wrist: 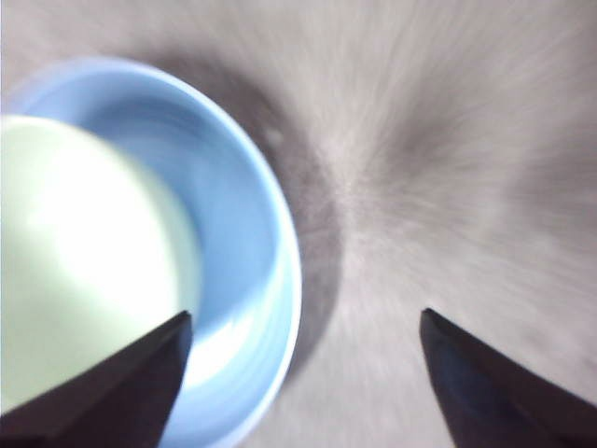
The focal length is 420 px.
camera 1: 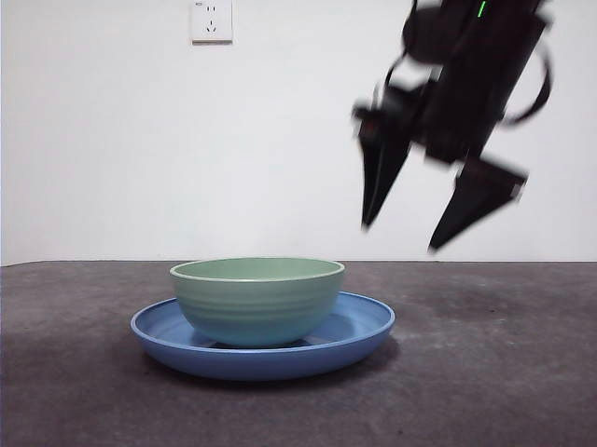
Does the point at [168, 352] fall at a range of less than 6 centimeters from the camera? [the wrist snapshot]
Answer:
no
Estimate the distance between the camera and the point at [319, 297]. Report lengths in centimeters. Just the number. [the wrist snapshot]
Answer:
19.3
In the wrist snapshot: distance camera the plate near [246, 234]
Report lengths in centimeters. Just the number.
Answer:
19.2
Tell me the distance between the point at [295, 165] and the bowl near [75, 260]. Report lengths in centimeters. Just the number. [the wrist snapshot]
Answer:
11.8
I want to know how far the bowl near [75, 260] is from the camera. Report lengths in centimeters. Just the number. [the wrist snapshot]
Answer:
20.6
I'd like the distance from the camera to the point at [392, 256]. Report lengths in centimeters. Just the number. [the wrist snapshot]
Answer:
18.1
